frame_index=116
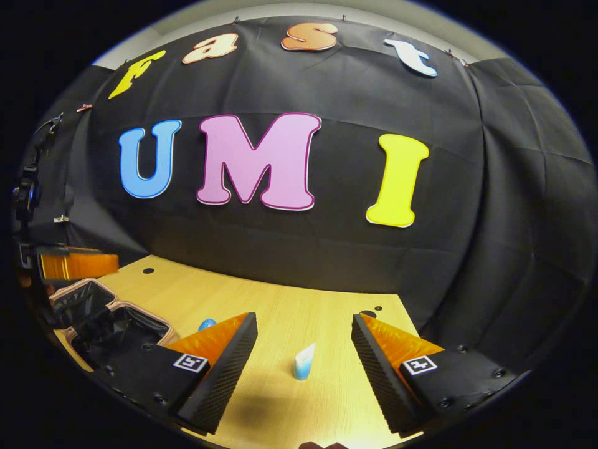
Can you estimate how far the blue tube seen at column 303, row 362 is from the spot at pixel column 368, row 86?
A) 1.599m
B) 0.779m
B
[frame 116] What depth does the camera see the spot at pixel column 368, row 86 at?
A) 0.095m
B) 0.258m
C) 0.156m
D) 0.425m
D
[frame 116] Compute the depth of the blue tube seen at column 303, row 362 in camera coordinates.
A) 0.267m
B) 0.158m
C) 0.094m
A
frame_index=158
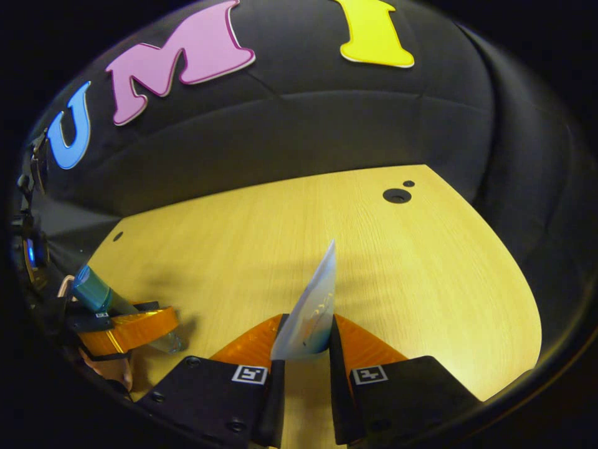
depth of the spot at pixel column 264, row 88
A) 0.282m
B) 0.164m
A
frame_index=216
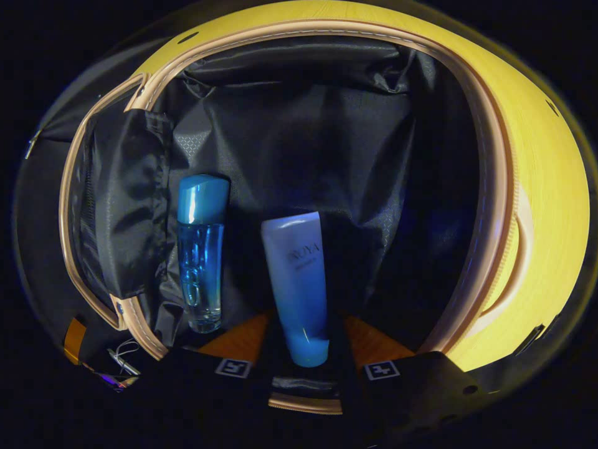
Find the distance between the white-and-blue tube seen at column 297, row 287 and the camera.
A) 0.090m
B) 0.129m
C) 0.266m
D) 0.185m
A
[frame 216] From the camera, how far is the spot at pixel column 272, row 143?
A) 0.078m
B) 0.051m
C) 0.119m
C
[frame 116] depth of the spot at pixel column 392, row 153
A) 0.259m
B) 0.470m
B
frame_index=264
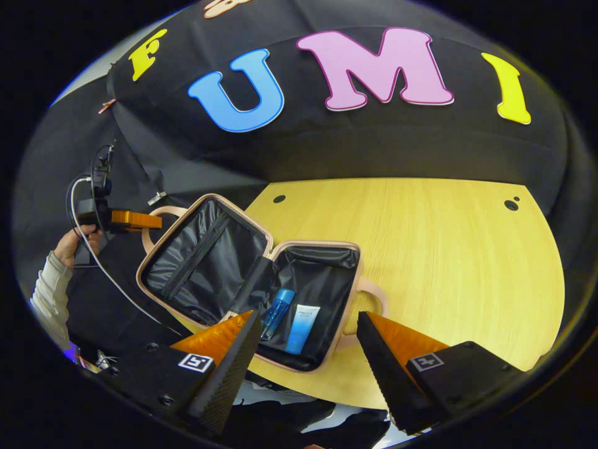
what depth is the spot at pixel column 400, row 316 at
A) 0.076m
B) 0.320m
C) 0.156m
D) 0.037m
B
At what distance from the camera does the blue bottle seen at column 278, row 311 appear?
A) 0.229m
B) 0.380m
B
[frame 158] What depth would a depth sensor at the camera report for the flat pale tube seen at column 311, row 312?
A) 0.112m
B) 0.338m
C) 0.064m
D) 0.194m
A
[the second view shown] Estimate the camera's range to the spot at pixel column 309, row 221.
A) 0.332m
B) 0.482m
A
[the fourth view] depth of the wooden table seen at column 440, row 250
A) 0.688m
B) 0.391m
B
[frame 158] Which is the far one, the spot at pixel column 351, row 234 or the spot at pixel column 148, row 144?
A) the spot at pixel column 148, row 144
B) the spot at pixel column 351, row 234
A
